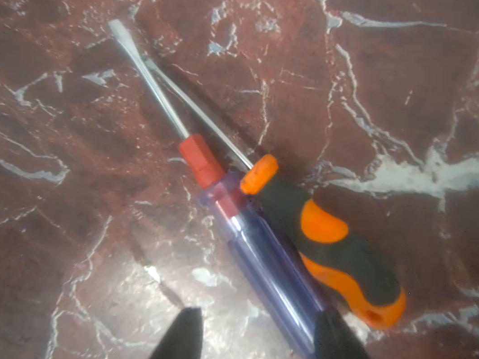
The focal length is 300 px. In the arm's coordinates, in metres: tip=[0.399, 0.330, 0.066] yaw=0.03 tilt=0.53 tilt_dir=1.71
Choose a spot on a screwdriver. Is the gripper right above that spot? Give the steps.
Screwdriver: at (268, 261)
Where the gripper would land: (264, 285)
Gap right in the image ≈ 0.002 m
Gap up in the image ≈ 0.009 m
Image right, in the arm's axes = (cos(yaw), sin(yaw)) = (cos(0.03), sin(0.03)) = (1.000, 0.030)
Image up, in the arm's axes = (-sin(yaw), cos(yaw)) = (-0.030, 1.000)
Move = gap right × image right + gap up × image up = 0.002 × (1.000, 0.030) + 0.009 × (-0.030, 1.000) = (0.002, 0.009) m
Goal = tip + move = (0.399, 0.330) + (0.002, 0.009) = (0.401, 0.339) m
Distance to move = √(0.002² + 0.009²) = 0.009 m
Lined up (within 0.02 m)? 0.009 < 0.02, so yes
